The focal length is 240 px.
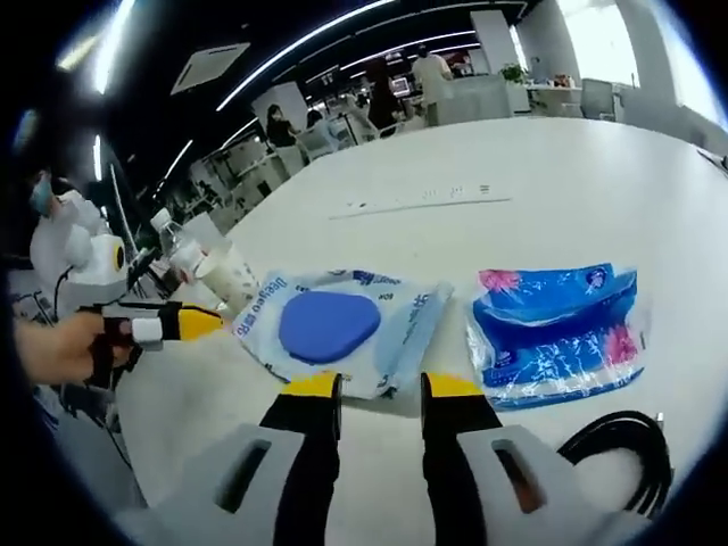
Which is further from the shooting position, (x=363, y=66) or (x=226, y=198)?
(x=226, y=198)

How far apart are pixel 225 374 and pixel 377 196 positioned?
14.29 inches

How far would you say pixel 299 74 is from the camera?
384.1 centimetres

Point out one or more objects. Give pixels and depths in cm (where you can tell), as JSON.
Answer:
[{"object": "blue tissue pack", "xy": [557, 330], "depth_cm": 11.8}, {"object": "black cable", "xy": [619, 456]}]

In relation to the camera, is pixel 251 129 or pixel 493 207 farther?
pixel 251 129

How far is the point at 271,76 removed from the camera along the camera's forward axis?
361.0cm

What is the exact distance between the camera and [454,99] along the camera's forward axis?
1.14 m

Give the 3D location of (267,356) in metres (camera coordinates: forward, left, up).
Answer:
(0.201, 0.102, -0.086)

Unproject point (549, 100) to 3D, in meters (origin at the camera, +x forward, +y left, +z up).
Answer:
(1.887, -2.237, 2.131)

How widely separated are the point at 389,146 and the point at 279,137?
3.11 meters

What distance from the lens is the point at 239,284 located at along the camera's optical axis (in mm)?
261

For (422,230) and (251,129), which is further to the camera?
(251,129)

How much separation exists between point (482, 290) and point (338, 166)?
667 millimetres

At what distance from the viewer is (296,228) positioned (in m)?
0.44

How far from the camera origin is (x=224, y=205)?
4.03 meters

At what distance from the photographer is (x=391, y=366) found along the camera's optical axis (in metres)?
0.15

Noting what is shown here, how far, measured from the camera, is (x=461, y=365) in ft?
0.49

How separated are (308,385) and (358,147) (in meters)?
0.96
